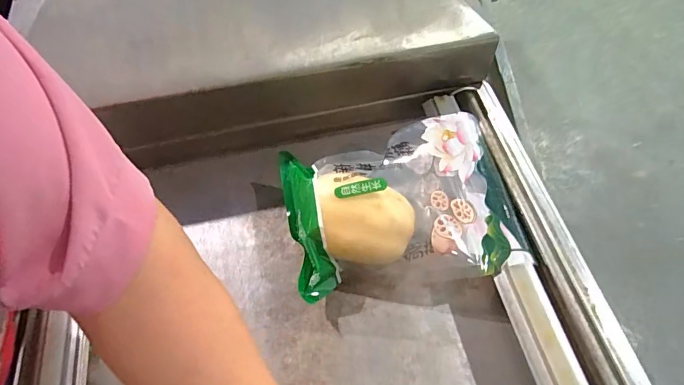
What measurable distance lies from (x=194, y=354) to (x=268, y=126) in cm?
35.1

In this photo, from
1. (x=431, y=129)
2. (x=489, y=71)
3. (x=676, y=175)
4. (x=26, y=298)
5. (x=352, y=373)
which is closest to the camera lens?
(x=26, y=298)

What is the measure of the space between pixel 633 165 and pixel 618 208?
0.532 ft

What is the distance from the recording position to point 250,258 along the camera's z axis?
1.687 feet

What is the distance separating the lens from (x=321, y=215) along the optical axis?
1.476 feet

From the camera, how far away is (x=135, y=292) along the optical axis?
0.265 m

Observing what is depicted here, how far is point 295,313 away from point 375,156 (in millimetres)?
199

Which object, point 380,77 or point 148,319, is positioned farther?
point 380,77

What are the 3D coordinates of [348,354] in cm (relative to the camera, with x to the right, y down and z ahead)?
(0.7, 16.6, 45.3)

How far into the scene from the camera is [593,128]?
1.515m

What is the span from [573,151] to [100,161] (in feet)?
5.137

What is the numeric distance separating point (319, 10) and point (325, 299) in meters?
0.343

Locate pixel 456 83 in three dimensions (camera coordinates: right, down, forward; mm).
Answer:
(150, -143, 575)

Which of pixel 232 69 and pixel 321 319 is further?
pixel 232 69

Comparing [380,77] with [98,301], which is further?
[380,77]

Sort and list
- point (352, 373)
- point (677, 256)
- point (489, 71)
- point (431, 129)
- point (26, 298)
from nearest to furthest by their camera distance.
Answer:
point (26, 298)
point (352, 373)
point (431, 129)
point (489, 71)
point (677, 256)

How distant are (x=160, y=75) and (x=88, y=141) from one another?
0.316m

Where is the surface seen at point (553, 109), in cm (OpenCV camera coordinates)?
(79.0, -31.0, 164.7)

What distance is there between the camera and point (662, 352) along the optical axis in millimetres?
1183

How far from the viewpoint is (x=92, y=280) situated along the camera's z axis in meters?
0.248

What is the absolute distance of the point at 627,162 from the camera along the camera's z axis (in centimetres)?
143.1

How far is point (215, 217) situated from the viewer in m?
0.553

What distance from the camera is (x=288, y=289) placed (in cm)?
49.5
